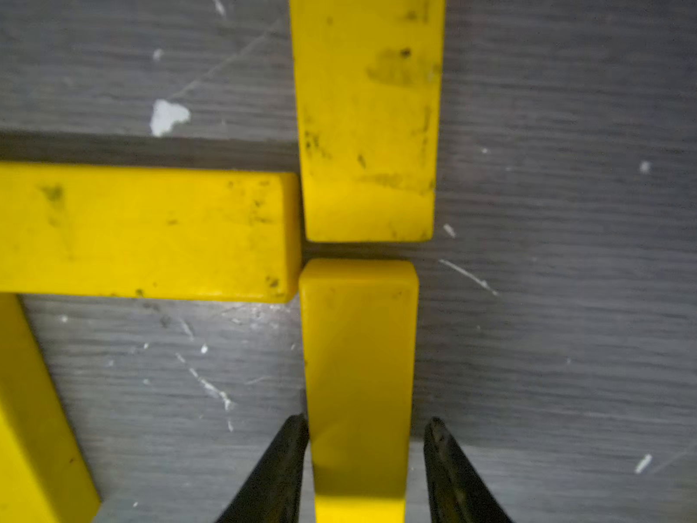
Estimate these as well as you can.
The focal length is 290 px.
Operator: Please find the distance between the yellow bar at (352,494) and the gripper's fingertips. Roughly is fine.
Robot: Estimated at 2 centimeters.
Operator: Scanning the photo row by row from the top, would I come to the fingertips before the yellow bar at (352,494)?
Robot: Yes.
